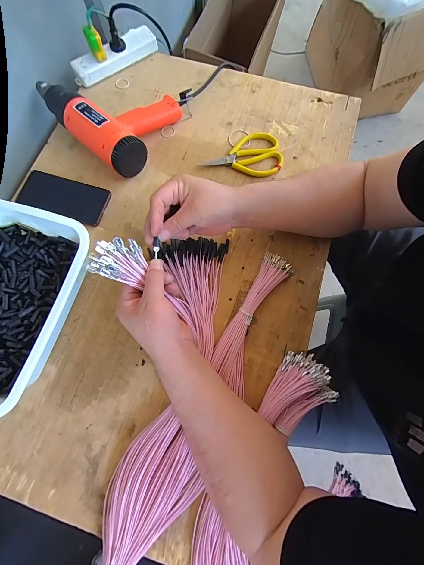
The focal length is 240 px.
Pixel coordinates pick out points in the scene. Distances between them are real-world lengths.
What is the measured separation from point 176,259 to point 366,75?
136.4 cm

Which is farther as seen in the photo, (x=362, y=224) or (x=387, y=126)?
(x=387, y=126)

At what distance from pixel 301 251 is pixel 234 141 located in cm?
26.6

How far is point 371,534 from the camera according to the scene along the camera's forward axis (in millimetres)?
215

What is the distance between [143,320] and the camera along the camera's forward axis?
28.3 centimetres

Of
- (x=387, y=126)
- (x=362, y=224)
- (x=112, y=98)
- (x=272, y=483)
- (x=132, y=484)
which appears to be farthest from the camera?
(x=387, y=126)

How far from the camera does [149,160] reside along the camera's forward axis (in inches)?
18.56

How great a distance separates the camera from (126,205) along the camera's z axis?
0.452 metres

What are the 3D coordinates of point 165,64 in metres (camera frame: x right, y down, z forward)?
(-0.106, -0.492, 0.532)

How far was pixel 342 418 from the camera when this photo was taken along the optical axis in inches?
16.72

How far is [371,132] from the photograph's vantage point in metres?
1.338

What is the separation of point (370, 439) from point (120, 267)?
1.679 ft

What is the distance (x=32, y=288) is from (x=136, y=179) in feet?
0.885

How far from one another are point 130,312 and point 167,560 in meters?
0.337

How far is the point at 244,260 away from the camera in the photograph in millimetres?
424

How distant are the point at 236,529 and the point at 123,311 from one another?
0.270 metres

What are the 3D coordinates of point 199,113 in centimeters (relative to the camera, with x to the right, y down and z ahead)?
(-2.6, -35.8, 49.9)

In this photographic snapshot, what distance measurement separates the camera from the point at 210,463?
0.874ft

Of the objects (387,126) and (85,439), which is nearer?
(85,439)

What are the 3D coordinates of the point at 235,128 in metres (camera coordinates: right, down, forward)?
(0.049, -0.323, 0.494)

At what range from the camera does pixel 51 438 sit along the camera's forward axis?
35.0cm

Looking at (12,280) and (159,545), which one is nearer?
(159,545)

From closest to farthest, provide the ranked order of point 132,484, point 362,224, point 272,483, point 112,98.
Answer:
point 272,483 → point 132,484 → point 362,224 → point 112,98
